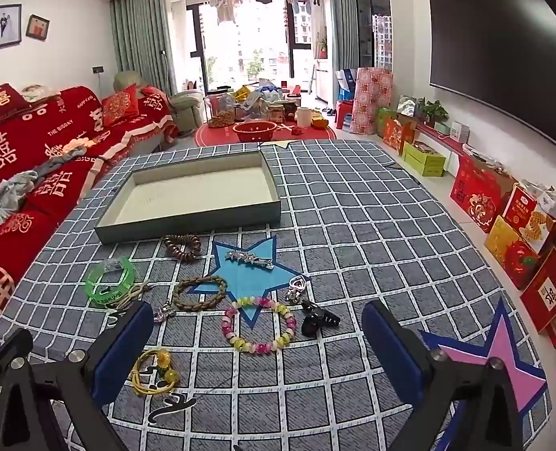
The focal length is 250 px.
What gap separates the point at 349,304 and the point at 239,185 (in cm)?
29.5

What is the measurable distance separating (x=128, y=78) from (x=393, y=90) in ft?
9.73

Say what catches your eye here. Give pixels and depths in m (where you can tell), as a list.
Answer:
- silver hair clip (251,260): 0.294 m
- braided brown bracelet (200,293)
- shallow grey box (191,220): 0.327 m
- red bowl (254,129)
- dark bead bracelet (183,248)
- dark screen (496,51)

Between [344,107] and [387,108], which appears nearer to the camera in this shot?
[387,108]

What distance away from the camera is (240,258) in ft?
0.97

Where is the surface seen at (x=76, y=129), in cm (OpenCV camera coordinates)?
(-160.4, -81.3, 139.6)

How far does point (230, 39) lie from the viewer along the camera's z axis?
3.58 meters

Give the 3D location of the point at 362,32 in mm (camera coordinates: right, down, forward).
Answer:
(1215, -2599, 2439)

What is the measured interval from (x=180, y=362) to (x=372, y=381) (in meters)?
0.18

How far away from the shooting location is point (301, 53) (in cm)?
399.1

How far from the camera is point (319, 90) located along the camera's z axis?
397.4 cm

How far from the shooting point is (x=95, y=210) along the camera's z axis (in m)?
0.41

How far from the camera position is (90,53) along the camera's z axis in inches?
67.98

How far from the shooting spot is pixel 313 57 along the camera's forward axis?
3973 mm

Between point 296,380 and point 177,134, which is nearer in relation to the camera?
point 296,380

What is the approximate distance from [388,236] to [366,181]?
0.17 metres

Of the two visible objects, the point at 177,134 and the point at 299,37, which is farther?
the point at 299,37

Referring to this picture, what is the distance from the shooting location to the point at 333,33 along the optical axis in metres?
2.60
